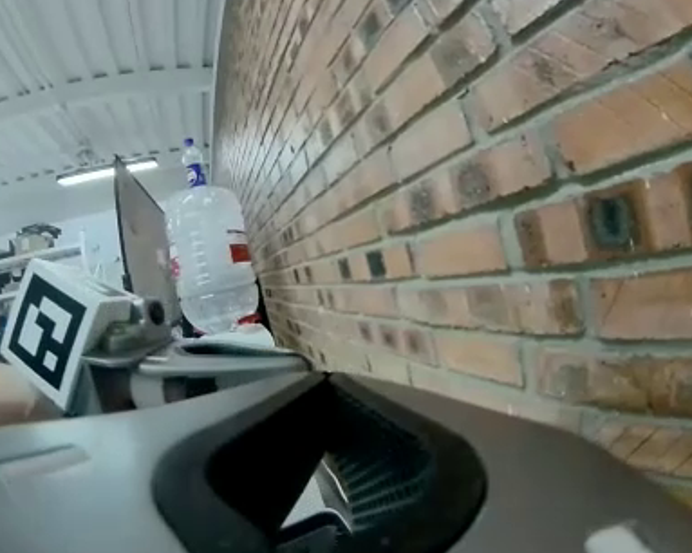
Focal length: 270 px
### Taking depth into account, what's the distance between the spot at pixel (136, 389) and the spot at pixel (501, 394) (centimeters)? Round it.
About 32 centimeters

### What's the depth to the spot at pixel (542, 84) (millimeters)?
About 152 millimeters

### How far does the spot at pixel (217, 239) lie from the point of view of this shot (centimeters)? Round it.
About 73 centimeters

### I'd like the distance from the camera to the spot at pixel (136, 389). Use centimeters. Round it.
About 13 centimeters

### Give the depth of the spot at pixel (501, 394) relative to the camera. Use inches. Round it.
About 11 inches

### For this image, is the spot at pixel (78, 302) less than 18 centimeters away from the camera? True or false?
True

